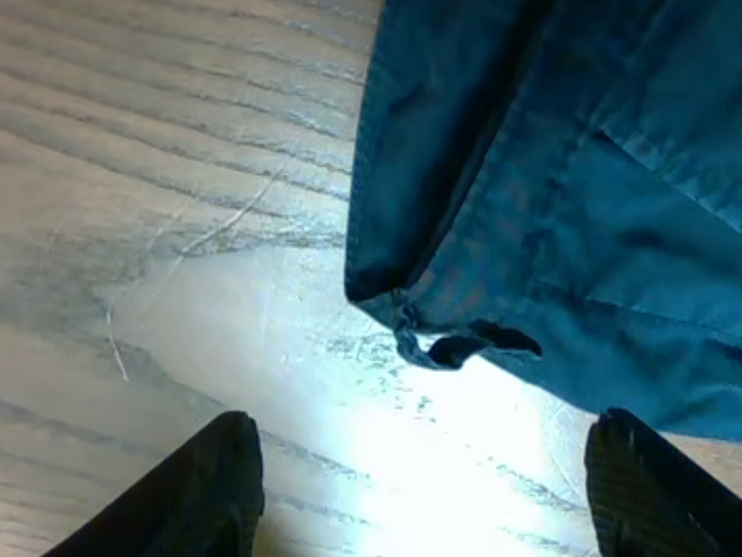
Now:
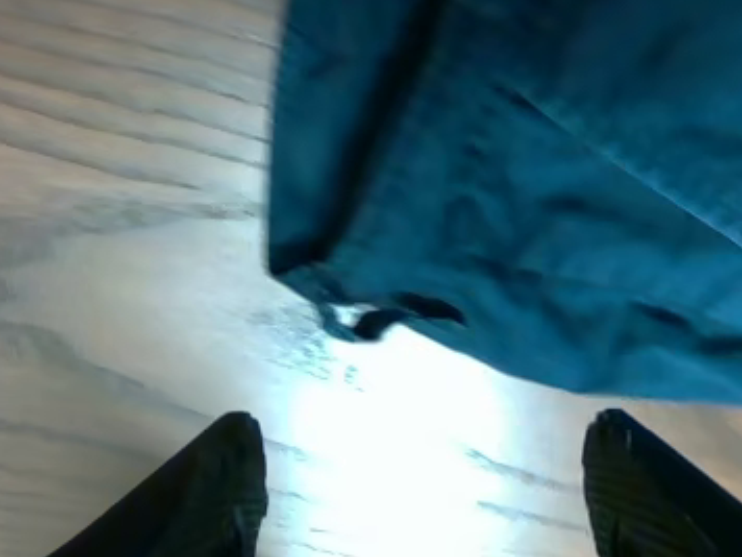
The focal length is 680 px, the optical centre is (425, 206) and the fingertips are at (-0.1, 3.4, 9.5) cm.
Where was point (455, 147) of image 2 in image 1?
[536, 179]
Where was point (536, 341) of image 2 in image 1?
[611, 374]
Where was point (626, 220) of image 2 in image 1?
[704, 256]
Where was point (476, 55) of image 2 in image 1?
[560, 92]
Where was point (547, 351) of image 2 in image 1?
[621, 386]
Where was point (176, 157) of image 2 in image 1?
[268, 188]
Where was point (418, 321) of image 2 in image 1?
[495, 351]
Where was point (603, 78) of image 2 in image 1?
[684, 116]
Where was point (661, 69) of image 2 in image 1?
out of view
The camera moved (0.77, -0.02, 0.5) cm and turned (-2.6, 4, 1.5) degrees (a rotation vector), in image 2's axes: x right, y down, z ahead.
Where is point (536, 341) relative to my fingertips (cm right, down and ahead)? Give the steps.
Same point in image 1: (611, 374)
Lens distortion: small
Without the rotation = (611, 374) rotated by (2.6, -4, -1.5) degrees = (563, 335)
Shift in x = 563 − 536 = 27 px
Pixels from centre = 563 − 425 = 138 px
Depth = (focal length × move right − pixels from centre × move ahead) / shift = (680 × 0.77 − 138 × 0.5) / 27 = (523.6 − 69) / 27 = 454.6 / 27 = 16.8 cm
Right of the camera = (x − centre x) × depth / focal length = (536 − 425) × 16.8 / 680 = 2.7 cm
Down from the camera = (y − centre y) × depth / focal length = (341 − 206) × 16.8 / 680 = 3.3 cm
From the fingertips = (right, down, depth) − fingertips = (2.7, 3.3, 16.8) − (-0.1, 3.4, 9.5) = (2.8, -0.1, 7.3) cm
Between the fingers? no
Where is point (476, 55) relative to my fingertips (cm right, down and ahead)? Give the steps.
Same point in image 1: (560, 92)
Lens distortion: small
Without the rotation = (560, 92) rotated by (2.6, -4, -1.5) degrees = (509, 59)
Shift in x = 509 − 476 = 33 px
Pixels from centre = 509 − 425 = 84 px
Depth = (focal length × move right − pixels from centre × move ahead) / shift = (680 × 0.77 − 84 × 0.5) / 33 = (523.6 − 42) / 33 = 481.6 / 33 = 14.6 cm
Right of the camera = (x − centre x) × depth / focal length = (476 − 425) × 14.6 / 680 = 1.1 cm
Down from the camera = (y − centre y) × depth / focal length = (55 − 206) × 14.6 / 680 = -3.2 cm
From the fingertips = (right, down, depth) − fingertips = (1.1, -3.2, 14.6) − (-0.1, 3.4, 9.5) = (1.2, -6.6, 5.1) cm
Between the fingers? no
